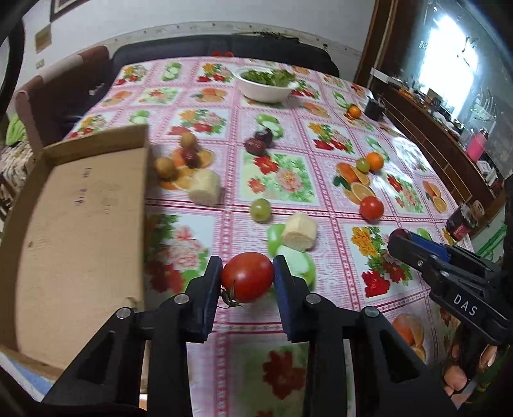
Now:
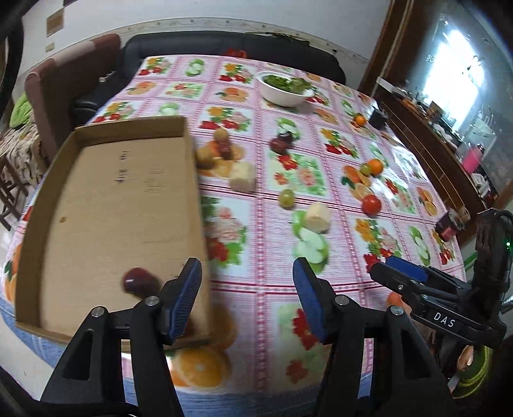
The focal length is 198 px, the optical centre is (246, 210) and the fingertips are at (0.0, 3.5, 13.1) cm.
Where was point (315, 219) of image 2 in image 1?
[294, 236]
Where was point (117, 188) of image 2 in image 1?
[77, 209]
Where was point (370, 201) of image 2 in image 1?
[369, 205]
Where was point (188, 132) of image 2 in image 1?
[152, 141]
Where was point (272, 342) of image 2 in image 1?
[236, 391]
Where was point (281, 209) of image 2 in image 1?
[254, 224]
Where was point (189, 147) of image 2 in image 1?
[150, 157]
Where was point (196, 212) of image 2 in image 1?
[139, 234]
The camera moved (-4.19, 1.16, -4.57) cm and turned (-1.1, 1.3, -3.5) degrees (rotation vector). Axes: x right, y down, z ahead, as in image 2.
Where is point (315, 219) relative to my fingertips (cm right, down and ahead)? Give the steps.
Match in image 1: (294, 236)
Lens distortion: too large to triangulate
Depth ≈ 22.2 cm
Right of the camera ≈ 8.0 cm
Down from the camera ≈ 1.1 cm
Offset = (right, down, depth) − fingertips = (8.0, 1.1, 22.2) − (0.0, 3.5, 13.1) = (8.0, -2.4, 9.1) cm
Between the fingers? no
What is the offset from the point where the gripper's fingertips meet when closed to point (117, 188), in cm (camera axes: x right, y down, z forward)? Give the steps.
Match in image 1: (77, 209)
Lens distortion: too large to triangulate
Depth ≈ 21.2 cm
Right of the camera ≈ -16.4 cm
Down from the camera ≈ -2.8 cm
Offset = (right, down, depth) − fingertips = (-16.4, -2.8, 21.2) − (0.0, 3.5, 13.1) = (-16.4, -6.3, 8.1) cm
Between the fingers? no
